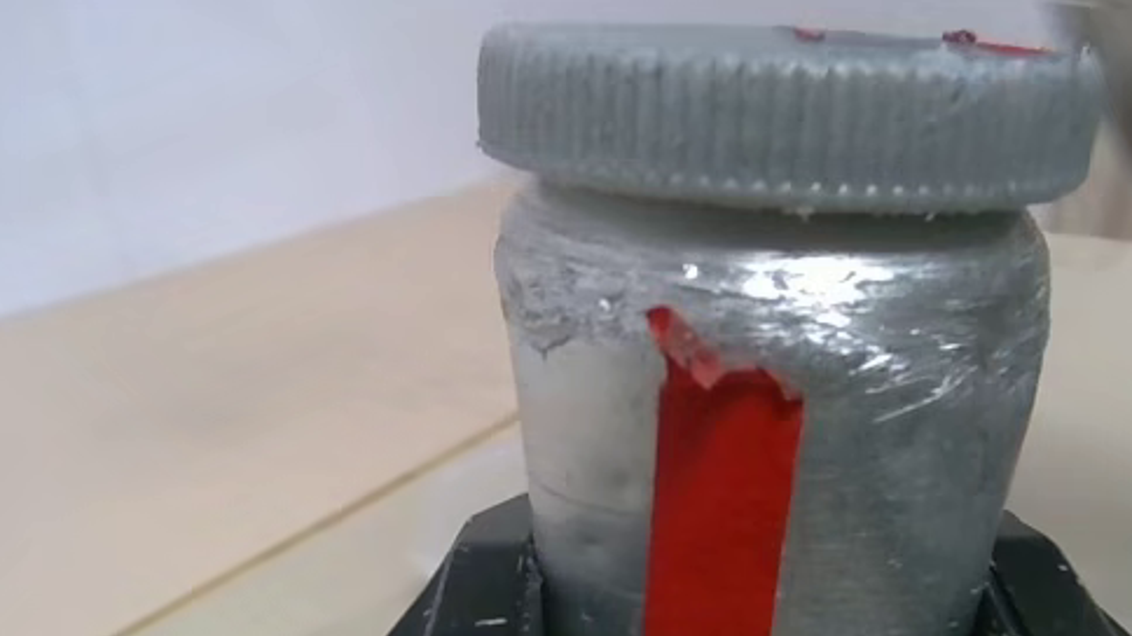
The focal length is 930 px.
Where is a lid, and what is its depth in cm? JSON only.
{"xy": [763, 118], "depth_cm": 5.6}
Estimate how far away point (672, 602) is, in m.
0.063
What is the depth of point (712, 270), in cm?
6.0
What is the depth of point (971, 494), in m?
0.066
